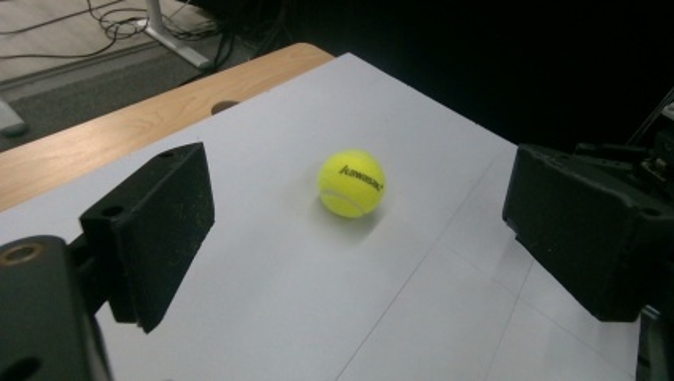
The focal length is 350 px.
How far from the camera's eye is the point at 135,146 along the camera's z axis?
0.399m

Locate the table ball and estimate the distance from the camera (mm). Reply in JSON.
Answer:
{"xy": [353, 184], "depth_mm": 316}

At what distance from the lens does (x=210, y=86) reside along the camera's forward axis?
504mm

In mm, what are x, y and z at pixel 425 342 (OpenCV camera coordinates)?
(74, 126, 287)

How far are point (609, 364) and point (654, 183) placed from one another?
0.164 meters

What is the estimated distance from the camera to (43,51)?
1.557 m

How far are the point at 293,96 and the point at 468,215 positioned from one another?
0.932ft

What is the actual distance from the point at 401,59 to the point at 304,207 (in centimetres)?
107.0

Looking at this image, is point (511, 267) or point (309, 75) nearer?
point (511, 267)

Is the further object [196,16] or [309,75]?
[196,16]

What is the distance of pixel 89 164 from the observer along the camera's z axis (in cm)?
37.0

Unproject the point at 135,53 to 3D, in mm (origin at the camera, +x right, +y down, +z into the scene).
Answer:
(-986, -677, 1681)

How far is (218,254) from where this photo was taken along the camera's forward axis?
303 mm

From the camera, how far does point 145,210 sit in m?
0.067

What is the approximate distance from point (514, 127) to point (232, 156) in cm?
91.3

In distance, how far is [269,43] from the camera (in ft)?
5.016

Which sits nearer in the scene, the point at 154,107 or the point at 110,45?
the point at 154,107

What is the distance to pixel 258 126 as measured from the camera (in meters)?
0.431
